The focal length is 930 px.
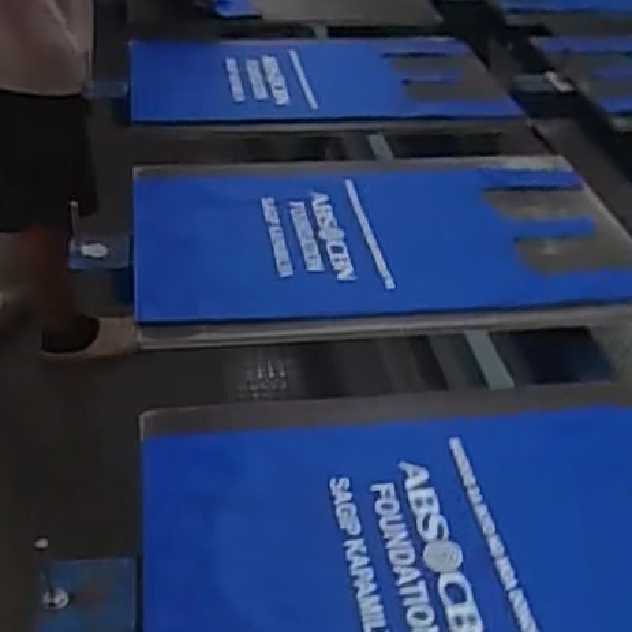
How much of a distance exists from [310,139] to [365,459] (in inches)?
28.61

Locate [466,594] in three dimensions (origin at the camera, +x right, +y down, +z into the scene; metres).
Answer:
(0.113, 0.210, 0.690)

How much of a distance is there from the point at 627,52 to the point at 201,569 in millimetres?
1302

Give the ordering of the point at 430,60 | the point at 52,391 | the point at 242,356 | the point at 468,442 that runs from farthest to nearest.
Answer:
1. the point at 52,391
2. the point at 242,356
3. the point at 430,60
4. the point at 468,442

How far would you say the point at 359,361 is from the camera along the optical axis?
5.810ft

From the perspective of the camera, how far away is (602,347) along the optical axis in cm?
102.4

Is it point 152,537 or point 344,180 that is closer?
point 152,537

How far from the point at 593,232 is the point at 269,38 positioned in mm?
754

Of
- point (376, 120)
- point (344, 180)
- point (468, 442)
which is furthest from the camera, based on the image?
point (376, 120)

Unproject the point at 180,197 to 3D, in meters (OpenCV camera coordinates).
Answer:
(-0.172, -0.150, 1.188)

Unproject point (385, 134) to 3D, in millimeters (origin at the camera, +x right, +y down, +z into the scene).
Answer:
(102, -266, 1390)

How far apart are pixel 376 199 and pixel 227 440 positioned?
1.754 feet

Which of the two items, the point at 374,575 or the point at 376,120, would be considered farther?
the point at 376,120

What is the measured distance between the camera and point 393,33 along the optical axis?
168.8 cm

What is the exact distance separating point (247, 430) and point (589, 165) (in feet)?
2.998

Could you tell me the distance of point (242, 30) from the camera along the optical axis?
173.7 cm

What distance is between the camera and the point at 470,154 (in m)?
1.323

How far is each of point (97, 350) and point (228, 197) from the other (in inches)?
44.25

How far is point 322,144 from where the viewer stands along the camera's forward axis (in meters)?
1.401

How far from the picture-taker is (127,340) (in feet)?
7.192

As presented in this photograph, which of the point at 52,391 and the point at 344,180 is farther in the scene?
the point at 52,391

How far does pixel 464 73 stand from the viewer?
1544 mm

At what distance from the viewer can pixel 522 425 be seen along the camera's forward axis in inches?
32.45
